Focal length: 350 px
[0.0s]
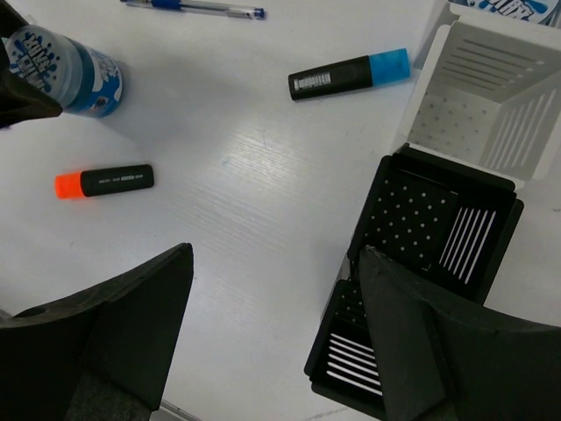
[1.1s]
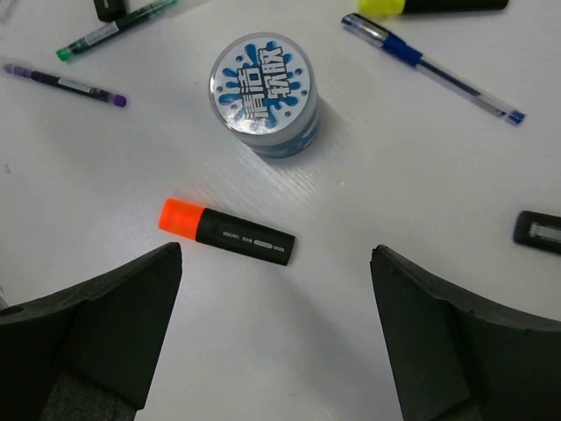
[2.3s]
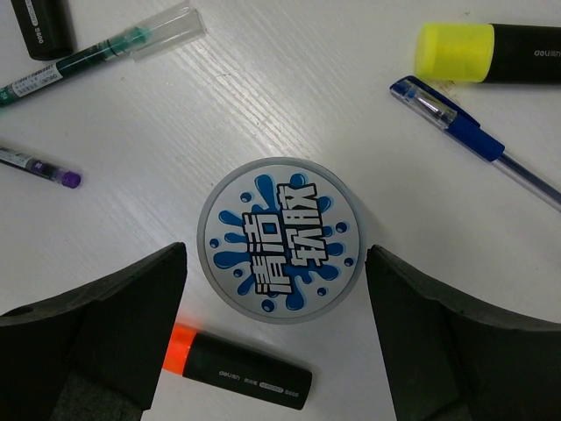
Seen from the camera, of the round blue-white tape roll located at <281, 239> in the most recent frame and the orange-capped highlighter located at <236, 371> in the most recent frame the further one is the orange-capped highlighter.
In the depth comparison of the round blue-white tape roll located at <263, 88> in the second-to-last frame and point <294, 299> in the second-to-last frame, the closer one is the round blue-white tape roll located at <263, 88> in the second-to-last frame.
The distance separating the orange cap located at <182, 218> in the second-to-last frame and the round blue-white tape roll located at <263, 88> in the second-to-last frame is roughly 119 millimeters.
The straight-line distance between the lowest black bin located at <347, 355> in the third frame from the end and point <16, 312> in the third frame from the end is 373 millimeters.
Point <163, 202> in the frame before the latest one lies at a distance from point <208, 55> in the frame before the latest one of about 124 millimeters.
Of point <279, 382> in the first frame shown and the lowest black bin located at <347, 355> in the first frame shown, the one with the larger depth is point <279, 382> in the first frame shown.
